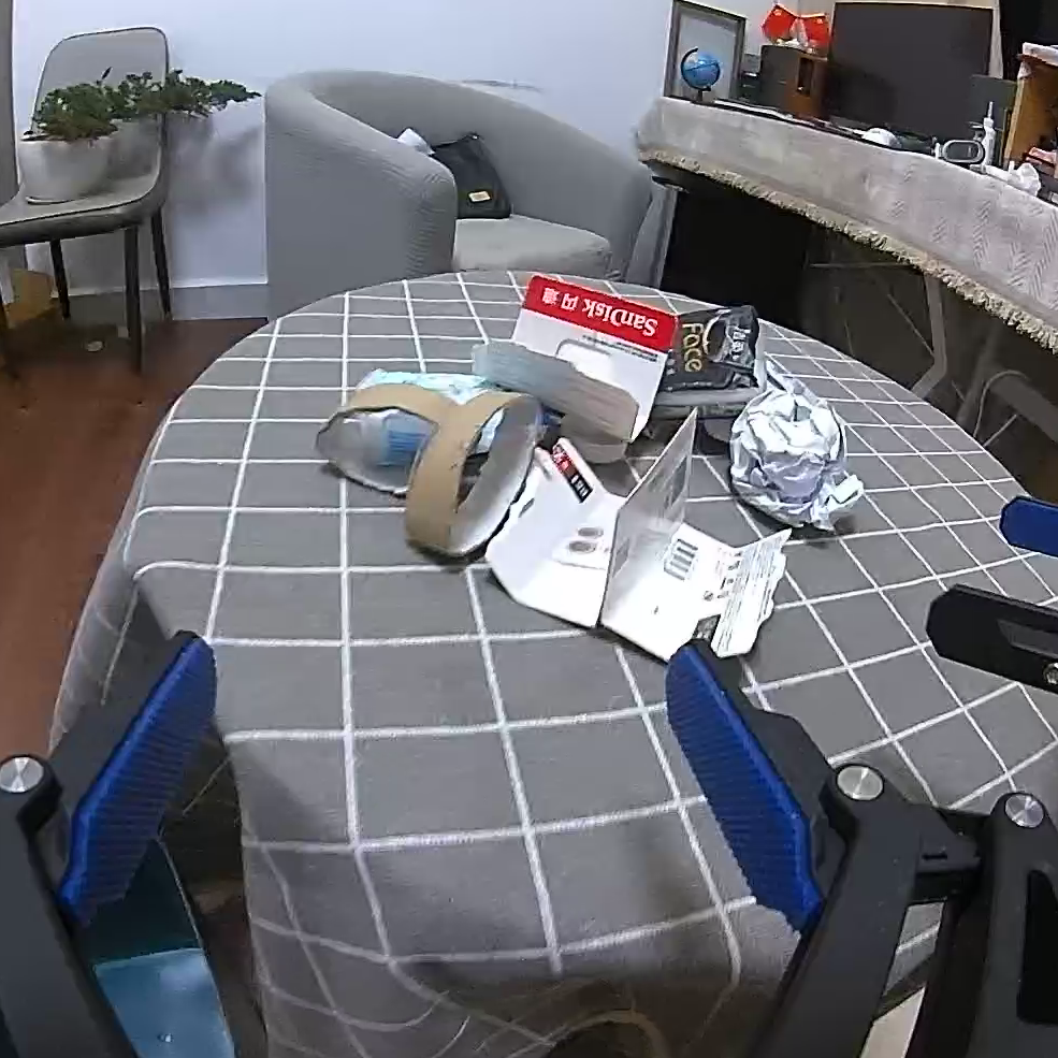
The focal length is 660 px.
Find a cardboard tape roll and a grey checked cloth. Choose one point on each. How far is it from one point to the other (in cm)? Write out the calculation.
Cardboard tape roll: pixel (454, 525), depth ≈ 22.4 cm
Grey checked cloth: pixel (484, 851), depth ≈ 13.4 cm
Gap across the image ≈ 6.9 cm
Depth gap = 22.4 − 13.4 = 9.0 cm
Total distance = √(gap across the image² + depth gap²) = √(6.9² + 9.0²) = 11.3 cm
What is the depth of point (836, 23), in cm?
126.0
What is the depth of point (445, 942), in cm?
12.1
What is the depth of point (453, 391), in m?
0.275
